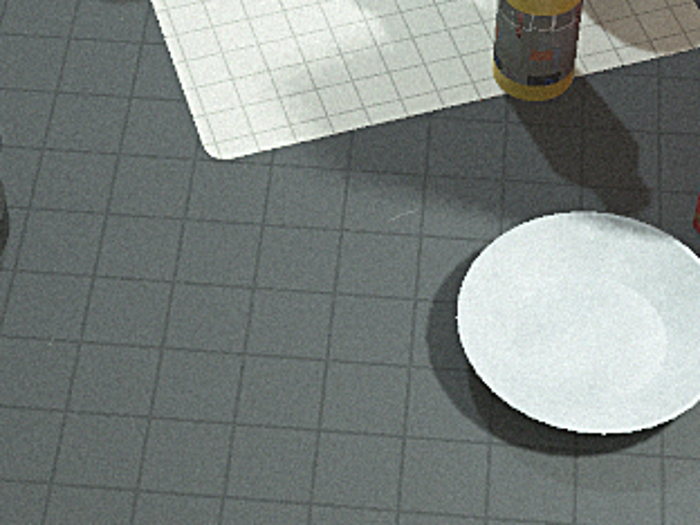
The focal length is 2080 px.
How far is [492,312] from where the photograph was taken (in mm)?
1331

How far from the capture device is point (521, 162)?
1423 mm

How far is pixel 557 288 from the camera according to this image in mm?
1353

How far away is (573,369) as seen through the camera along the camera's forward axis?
1315 millimetres

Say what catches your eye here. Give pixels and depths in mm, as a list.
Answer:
- bottle (539, 10): 1385 mm
- plate (593, 321): 1337 mm
